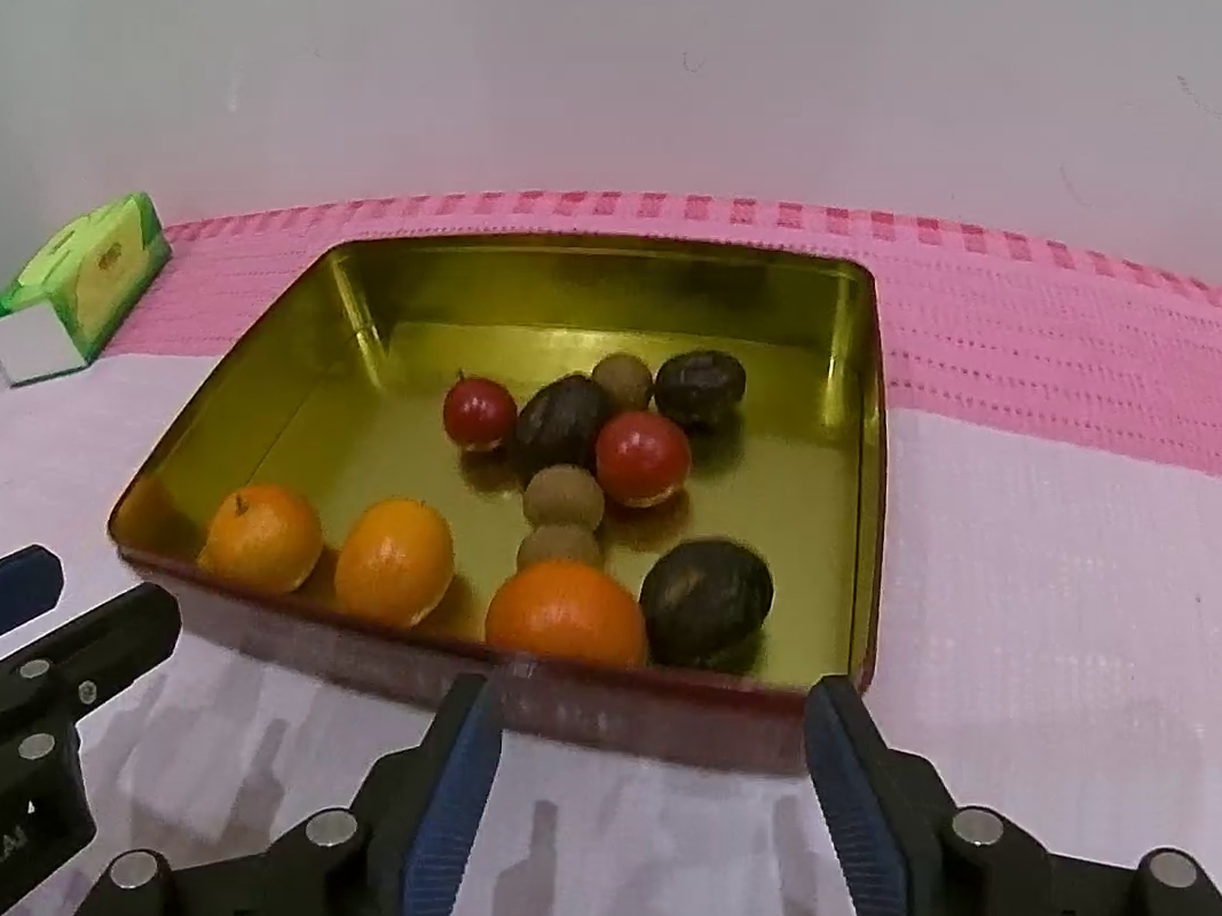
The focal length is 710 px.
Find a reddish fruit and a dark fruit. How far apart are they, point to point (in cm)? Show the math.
Reddish fruit: pixel (645, 458), depth ~ 21.8 cm
Dark fruit: pixel (696, 386), depth ~ 23.9 cm
Difference in the image plane ~ 3.2 cm
Depth difference = 23.9 - 21.8 = 2.1 cm
Distance = sqrt(difference in the image plane**2 + depth difference**2) = sqrt(3.2**2 + 2.1**2) = 3.8 cm
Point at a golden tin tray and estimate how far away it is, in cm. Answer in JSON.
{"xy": [333, 386], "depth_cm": 28.9}
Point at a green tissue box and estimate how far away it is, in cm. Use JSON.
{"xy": [79, 287], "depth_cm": 31.6}
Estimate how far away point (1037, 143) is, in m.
0.296
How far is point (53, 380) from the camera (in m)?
0.332
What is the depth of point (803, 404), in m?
0.263
